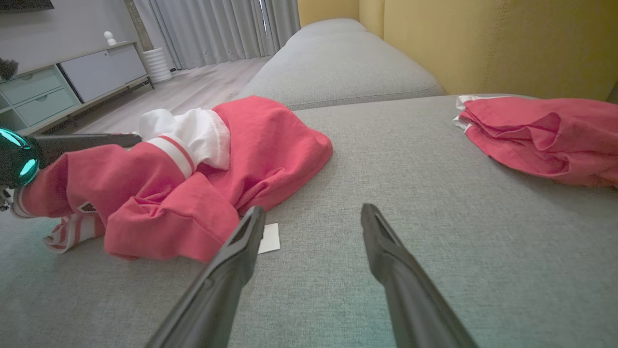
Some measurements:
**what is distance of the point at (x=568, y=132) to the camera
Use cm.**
16.0 cm

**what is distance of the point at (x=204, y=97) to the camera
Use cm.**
203.9 cm

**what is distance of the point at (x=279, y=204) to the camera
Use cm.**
20.6 cm

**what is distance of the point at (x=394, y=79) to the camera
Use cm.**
55.1 cm

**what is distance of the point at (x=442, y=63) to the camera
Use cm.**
59.6 cm

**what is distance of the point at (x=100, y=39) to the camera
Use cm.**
231.0 cm

